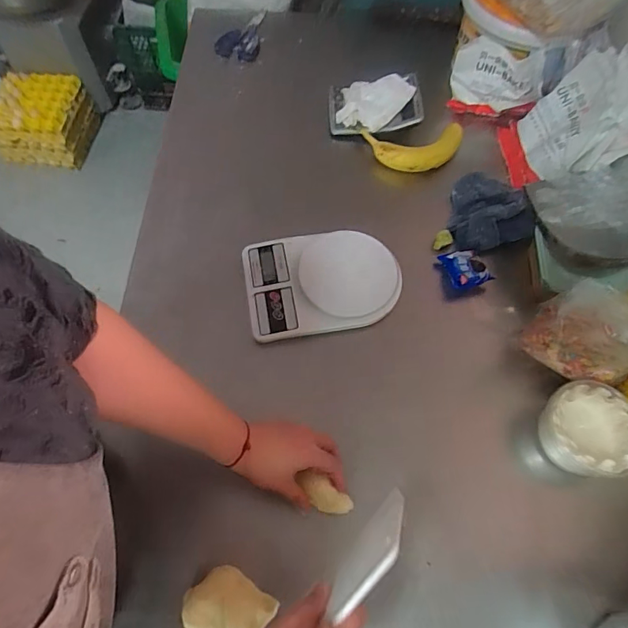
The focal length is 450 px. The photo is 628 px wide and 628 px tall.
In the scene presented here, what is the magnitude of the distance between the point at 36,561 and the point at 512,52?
92.0 centimetres

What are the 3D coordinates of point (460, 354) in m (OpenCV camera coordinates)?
(0.220, 0.060, 0.684)

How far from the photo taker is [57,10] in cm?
148.1

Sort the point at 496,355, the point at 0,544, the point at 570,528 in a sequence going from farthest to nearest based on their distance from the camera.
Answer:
the point at 496,355 > the point at 570,528 > the point at 0,544

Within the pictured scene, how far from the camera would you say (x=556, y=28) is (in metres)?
0.722

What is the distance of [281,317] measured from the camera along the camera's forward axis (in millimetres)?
640

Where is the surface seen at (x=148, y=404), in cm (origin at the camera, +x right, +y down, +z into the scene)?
(-14.9, 8.1, 40.7)

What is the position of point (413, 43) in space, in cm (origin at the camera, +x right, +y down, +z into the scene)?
(22.7, -61.8, 103.6)

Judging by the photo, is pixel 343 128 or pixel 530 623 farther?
pixel 343 128

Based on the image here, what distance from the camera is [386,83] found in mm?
829

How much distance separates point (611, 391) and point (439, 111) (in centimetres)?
62.9

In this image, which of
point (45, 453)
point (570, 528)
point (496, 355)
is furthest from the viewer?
point (496, 355)

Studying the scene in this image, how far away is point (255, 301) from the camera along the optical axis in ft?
2.155

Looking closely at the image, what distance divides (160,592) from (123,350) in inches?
11.67

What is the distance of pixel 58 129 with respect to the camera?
62.65 inches

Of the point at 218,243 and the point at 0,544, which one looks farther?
the point at 218,243

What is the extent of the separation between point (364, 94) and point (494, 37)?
23.5 centimetres

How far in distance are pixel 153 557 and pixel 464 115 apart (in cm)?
89.8

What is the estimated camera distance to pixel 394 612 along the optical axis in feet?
1.639

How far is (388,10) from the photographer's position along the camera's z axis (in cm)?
97.7

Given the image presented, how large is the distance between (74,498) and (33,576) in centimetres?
3.8

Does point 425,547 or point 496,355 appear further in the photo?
point 496,355

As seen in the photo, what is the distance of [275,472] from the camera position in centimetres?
47.8
